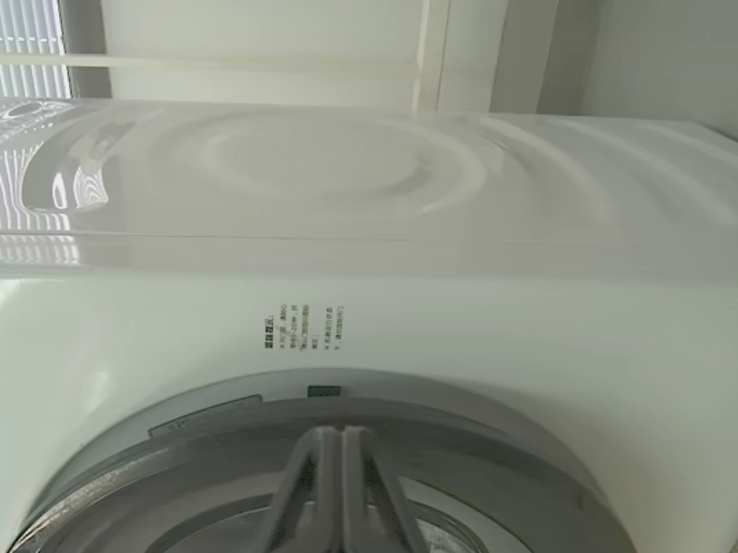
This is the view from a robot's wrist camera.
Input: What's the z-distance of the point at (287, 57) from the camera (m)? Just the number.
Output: 1.299
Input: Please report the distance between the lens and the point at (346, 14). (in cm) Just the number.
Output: 128.7
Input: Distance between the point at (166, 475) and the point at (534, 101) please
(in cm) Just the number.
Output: 99.1
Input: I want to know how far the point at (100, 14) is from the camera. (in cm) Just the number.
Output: 122.9
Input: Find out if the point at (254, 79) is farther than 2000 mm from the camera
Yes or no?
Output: No
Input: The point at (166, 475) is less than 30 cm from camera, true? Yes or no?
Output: No
